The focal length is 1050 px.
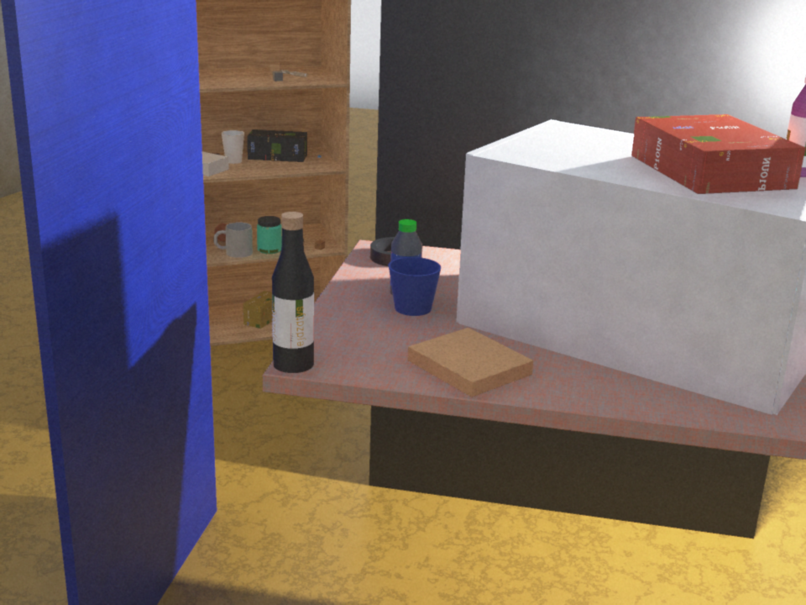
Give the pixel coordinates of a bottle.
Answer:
[293, 301]

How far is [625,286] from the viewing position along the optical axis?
1.520m

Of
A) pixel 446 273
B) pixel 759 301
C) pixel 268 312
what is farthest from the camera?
pixel 268 312

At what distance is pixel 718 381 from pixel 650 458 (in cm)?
89.5

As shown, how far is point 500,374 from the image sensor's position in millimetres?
1499

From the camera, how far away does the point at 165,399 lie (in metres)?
2.024

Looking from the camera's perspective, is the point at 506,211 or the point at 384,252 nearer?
the point at 506,211

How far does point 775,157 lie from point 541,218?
336mm

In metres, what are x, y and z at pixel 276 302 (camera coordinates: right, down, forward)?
(-0.179, -0.001, 1.490)

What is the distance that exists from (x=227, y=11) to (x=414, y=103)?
120.2cm

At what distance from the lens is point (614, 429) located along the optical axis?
1443 millimetres

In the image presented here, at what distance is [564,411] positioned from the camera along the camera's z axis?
1448 mm

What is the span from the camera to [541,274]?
5.224 ft

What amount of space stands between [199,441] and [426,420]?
0.523 meters

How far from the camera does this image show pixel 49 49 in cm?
146.3

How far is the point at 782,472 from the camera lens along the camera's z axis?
2.636 m

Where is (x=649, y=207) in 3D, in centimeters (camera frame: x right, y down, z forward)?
(34.4, -13.2, 146.3)

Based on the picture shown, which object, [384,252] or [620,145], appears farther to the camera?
[384,252]
